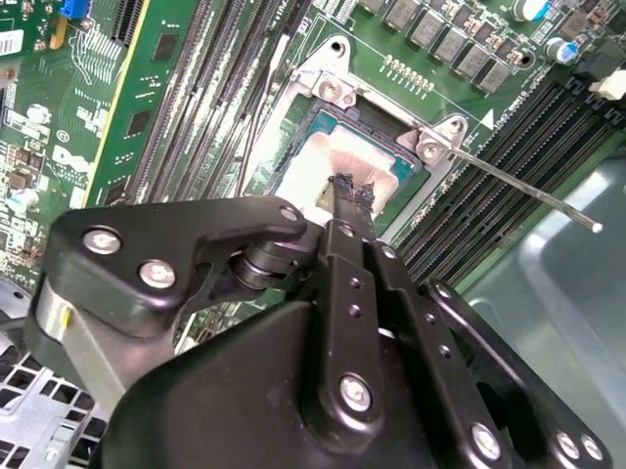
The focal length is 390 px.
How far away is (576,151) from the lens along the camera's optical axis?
157 mm

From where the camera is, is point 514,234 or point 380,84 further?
point 514,234

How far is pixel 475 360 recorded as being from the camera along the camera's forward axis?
10.4 centimetres

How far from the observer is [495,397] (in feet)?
0.323

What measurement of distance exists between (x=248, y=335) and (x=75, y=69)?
0.138 m

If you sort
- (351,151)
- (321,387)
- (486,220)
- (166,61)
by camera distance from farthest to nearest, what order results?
1. (486,220)
2. (351,151)
3. (166,61)
4. (321,387)

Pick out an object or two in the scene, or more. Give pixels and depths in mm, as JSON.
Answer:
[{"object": "cpu", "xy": [318, 166], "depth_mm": 158}]

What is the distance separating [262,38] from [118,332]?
4.48 inches

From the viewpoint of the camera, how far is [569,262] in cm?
16.0

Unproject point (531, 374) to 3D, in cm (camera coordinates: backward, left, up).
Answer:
(-9.8, -5.6, -3.6)

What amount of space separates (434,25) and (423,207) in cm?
7.4

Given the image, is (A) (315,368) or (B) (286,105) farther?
(B) (286,105)

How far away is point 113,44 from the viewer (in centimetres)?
14.3

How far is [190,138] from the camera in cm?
15.8

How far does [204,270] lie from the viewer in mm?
97

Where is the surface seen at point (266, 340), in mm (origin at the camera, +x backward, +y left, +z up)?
(-72, 8, -20)

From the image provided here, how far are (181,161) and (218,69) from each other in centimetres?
4.2

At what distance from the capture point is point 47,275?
0.221ft
